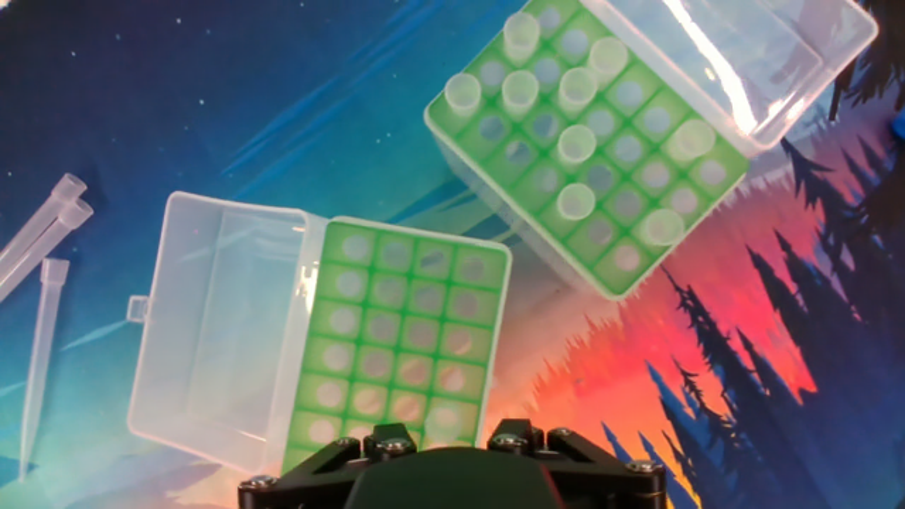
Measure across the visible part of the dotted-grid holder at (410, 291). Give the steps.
Real size ≈ 8.3 cm
Opposite edges: (307, 341), (489, 374)
Apparent size = sqrt((489 - 307)^2 + (374 - 341)^2) = 185 px
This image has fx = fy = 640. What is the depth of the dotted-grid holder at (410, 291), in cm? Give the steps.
Distance from the camera = focal length * real size / apparent size = 640 * 8.3 / 185 = 28.7 cm
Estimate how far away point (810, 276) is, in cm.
41.1
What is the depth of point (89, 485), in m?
0.43
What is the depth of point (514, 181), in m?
0.29
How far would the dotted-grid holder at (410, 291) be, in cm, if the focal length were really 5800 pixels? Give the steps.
Distance from the camera = focal length * real size / apparent size = 5800 * 8.3 / 185 = 260.2 cm
